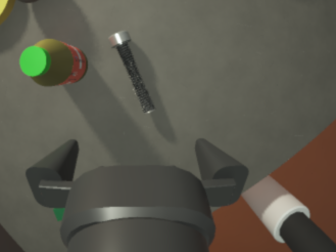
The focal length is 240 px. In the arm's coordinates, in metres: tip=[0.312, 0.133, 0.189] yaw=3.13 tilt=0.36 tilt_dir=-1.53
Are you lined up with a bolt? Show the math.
Bolt: pixel (127, 57)
Where the gripper would land: (139, 107)
Offset right in the image ≈ -0.017 m
Offset up in the image ≈ 0.073 m
Image right, in the arm's axes = (cos(yaw), sin(yaw)) = (cos(3.13), sin(3.13)) = (-1.000, 0.012)
Image up, in the arm's axes = (-sin(yaw), cos(yaw)) = (-0.012, -1.000)
Move = offset right × image right + offset up × image up = -0.017 × (-1.000, 0.012) + 0.073 × (-0.012, -1.000) = (0.016, -0.073) m
Goal = tip + move = (0.312, 0.133) + (0.016, -0.073) = (0.328, 0.060) m
Distance to move = √(0.016² + (-0.073)²) = 0.075 m
Lined up (within 0.02 m)? 0.075 ≥ 0.02, so no
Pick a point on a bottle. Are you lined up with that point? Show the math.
Bottle: pixel (53, 63)
Where the gripper would land: (139, 107)
Offset right in the image ≈ -0.090 m
Offset up in the image ≈ 0.063 m
Image right, in the arm's axes = (cos(yaw), sin(yaw)) = (cos(3.13), sin(3.13)) = (-1.000, 0.012)
Image up, in the arm's axes = (-sin(yaw), cos(yaw)) = (-0.012, -1.000)
Move = offset right × image right + offset up × image up = -0.090 × (-1.000, 0.012) + 0.063 × (-0.012, -1.000) = (0.089, -0.064) m
Goal = tip + move = (0.312, 0.133) + (0.089, -0.064) = (0.401, 0.069) m
Distance to move = √(0.089² + (-0.064)²) = 0.110 m
Lined up (within 0.02 m)? 0.110 ≥ 0.02, so no
